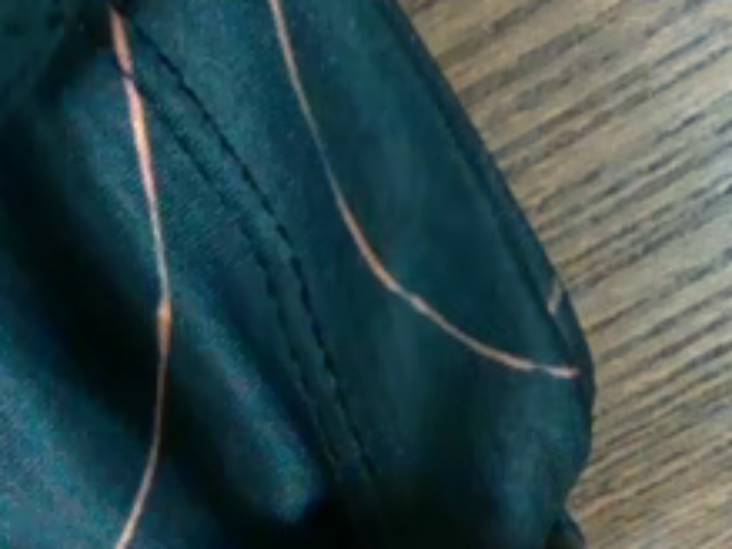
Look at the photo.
Question: Distance from the spot at pixel <152, 25> to the spot at pixel <48, 329> (millimetres)? No need to be exact.
Answer: Approximately 27 mm

Question: the depth at the spot at pixel <630, 142> (millimetres)? No need to be exact.
Answer: Approximately 87 mm

Question: What is the distance between the camera and the spot at pixel <526, 159> (millimetres)? No need to be exact.
Answer: Approximately 87 mm

